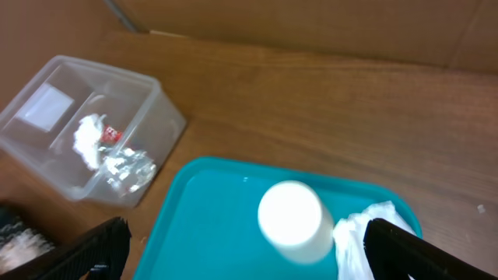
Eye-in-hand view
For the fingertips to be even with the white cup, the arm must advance 10 cm.
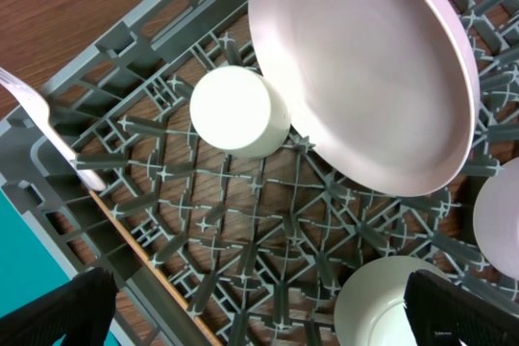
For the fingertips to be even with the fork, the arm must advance 17 cm.
